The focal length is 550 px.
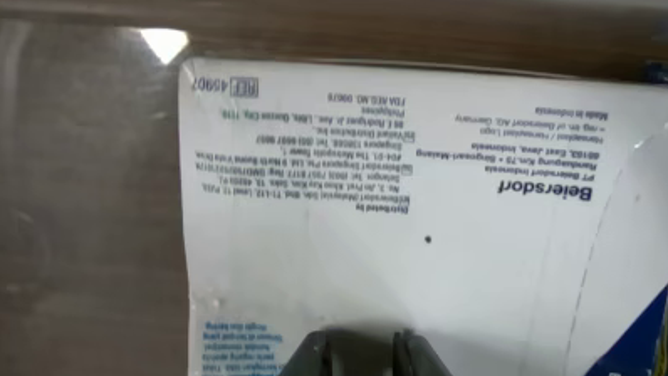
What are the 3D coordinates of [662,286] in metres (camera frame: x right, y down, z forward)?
(0.052, 0.015, 0.082)

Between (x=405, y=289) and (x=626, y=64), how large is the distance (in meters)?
0.074

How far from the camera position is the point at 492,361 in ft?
0.292

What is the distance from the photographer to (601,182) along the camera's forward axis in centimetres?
7.9

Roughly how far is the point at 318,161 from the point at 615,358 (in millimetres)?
58

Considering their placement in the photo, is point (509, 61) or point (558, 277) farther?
point (509, 61)

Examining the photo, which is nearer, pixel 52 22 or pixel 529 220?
pixel 529 220

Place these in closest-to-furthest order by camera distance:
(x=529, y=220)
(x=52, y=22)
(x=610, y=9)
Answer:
(x=529, y=220), (x=610, y=9), (x=52, y=22)

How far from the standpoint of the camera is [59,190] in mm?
143

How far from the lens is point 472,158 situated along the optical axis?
8.1 centimetres

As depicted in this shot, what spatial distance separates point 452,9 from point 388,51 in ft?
0.056

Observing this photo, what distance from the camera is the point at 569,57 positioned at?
0.117 m

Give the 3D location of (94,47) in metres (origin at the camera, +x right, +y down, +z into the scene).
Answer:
(-0.058, -0.034, 0.134)

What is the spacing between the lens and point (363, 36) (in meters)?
0.124

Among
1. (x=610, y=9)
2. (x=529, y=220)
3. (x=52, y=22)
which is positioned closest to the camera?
(x=529, y=220)

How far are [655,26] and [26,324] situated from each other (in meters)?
0.173

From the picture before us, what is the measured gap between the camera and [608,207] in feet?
0.262

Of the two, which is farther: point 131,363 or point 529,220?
point 131,363

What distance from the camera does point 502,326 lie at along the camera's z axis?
0.087 meters

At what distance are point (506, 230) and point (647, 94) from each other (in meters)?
0.029

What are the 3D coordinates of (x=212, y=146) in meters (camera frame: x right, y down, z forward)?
(-0.019, -0.007, 0.087)

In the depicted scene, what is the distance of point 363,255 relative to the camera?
8.8cm

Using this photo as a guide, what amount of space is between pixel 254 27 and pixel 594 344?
0.097 metres
